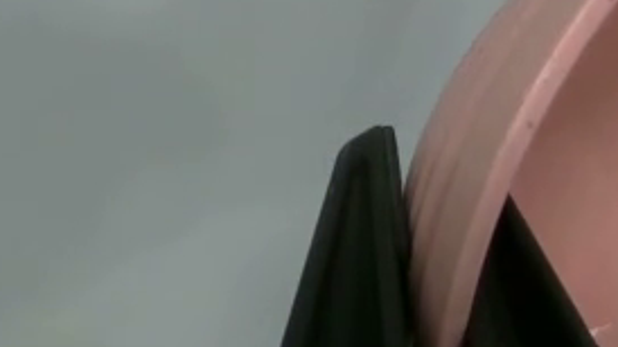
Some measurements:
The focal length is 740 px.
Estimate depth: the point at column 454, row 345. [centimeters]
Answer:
7.9 cm.
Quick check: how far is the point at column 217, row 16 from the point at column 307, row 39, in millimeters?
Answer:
46 mm.
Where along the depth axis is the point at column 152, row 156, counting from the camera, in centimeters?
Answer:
25.7 cm.
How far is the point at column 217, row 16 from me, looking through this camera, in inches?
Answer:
9.5 in.
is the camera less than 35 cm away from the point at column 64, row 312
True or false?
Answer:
True.
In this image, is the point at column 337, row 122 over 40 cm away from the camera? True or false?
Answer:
False.
